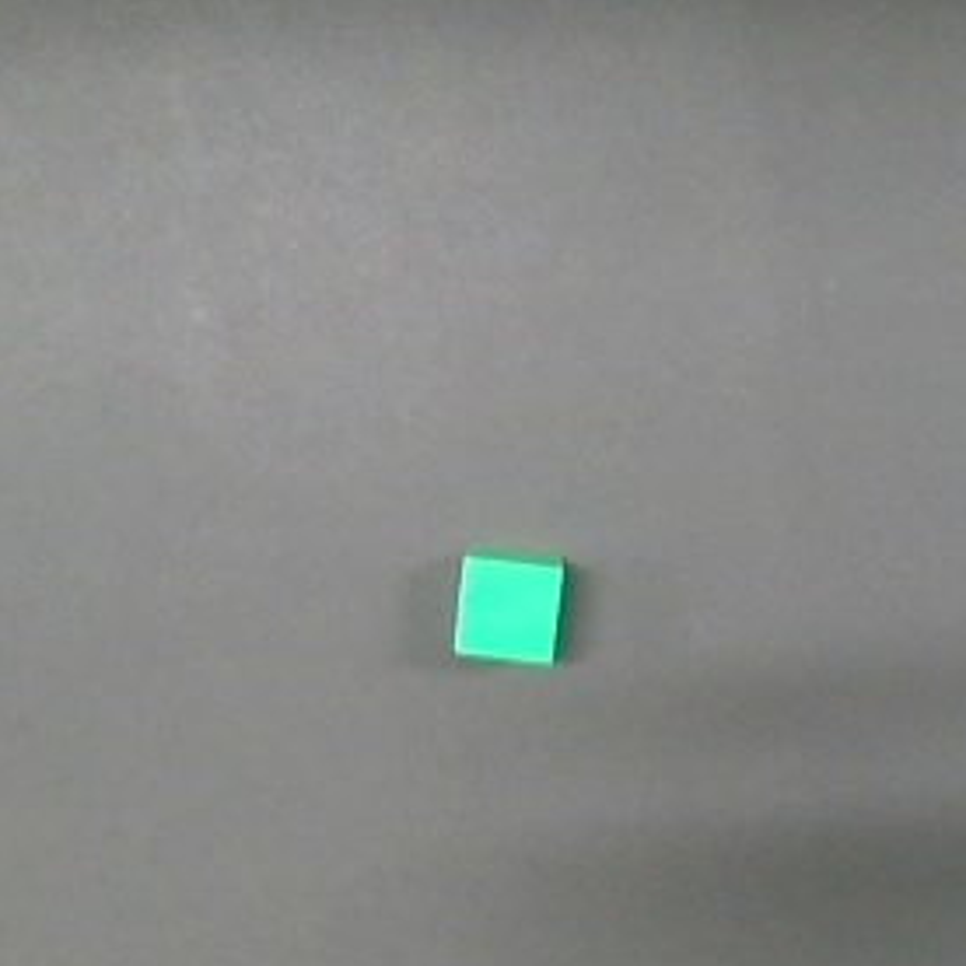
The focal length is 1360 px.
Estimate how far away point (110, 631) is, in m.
0.518
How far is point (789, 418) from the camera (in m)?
0.508
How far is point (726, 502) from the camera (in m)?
0.513
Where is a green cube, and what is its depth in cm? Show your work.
Position in the image: (512, 607)
Opposite edges: (505, 664), (516, 553)
Apparent span = sqrt((516 - 505)^2 + (664 - 553)^2) = 112 px
Real span: about 4.0 cm
Distance = focal length * real span / apparent span = 1360 * 4.0 / 112 = 48.6 cm
